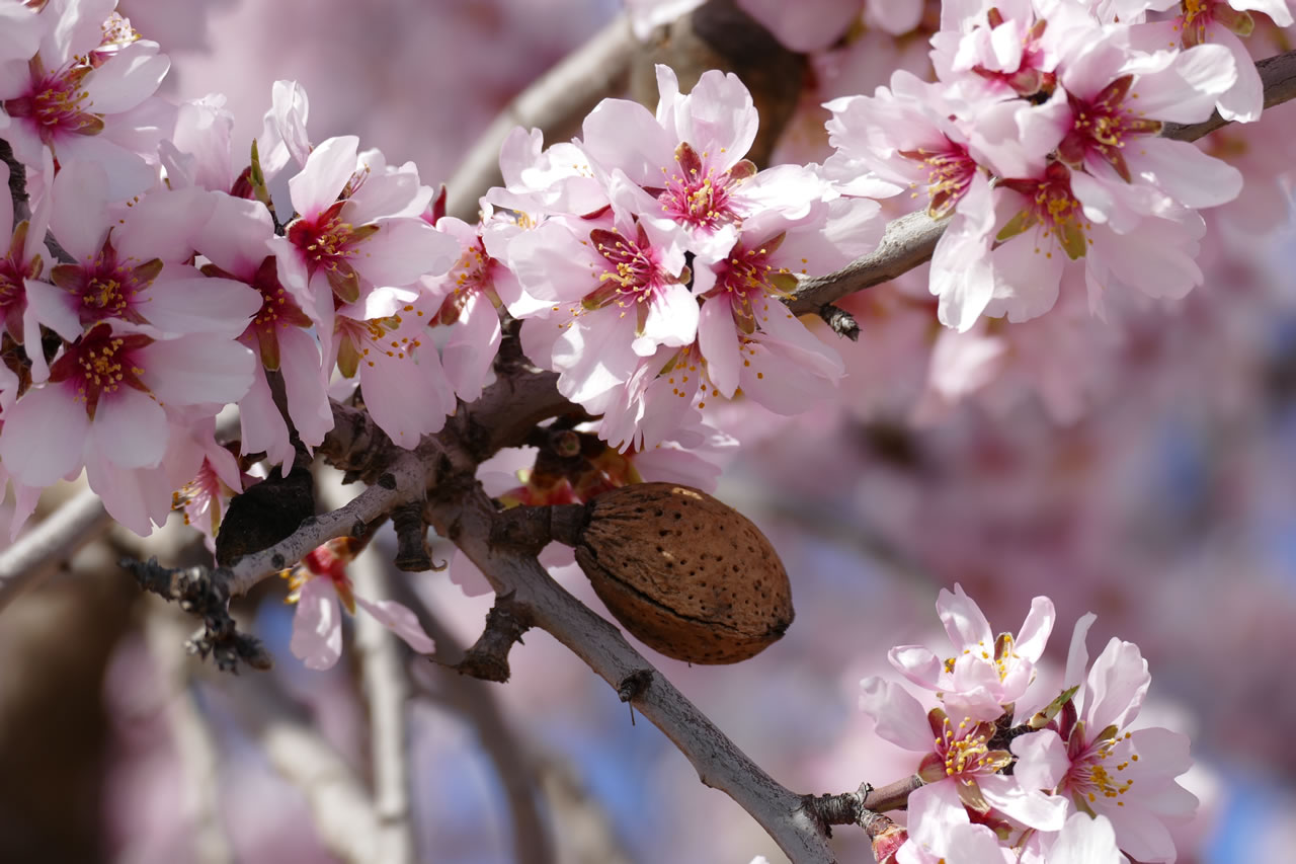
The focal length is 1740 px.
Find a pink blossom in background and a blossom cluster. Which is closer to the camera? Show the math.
Pink blossom in background: pixel (325, 610), depth: about 27.1 cm
Blossom cluster: pixel (670, 261), depth: about 23.0 cm
Compare the depths: 23.0 < 27.1
Answer: blossom cluster
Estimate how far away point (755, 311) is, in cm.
23.8
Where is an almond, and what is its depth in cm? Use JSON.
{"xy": [684, 573], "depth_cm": 23.9}
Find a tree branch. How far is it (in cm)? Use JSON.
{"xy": [632, 678], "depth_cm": 22.2}
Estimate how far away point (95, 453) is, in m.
0.217
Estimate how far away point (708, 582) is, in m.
0.239
